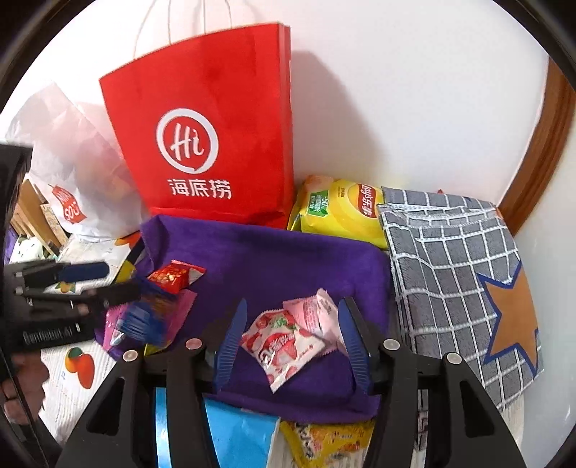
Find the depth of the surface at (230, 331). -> 8.4 centimeters
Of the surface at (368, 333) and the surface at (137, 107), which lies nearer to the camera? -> The surface at (368, 333)
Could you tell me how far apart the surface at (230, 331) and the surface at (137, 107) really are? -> 25.2 centimeters
